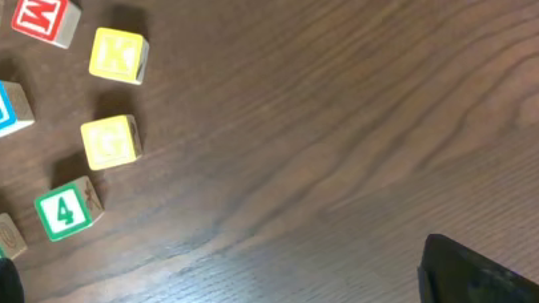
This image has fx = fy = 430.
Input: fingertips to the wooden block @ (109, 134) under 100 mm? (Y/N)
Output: N.
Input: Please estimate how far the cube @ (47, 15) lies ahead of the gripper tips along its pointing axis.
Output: 20.6 cm.
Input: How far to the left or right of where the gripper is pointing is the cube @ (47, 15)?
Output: Left by 10.3 cm.
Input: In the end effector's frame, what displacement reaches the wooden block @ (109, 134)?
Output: Left by 6.3 cm; down by 4.9 cm; forward by 17.7 cm.
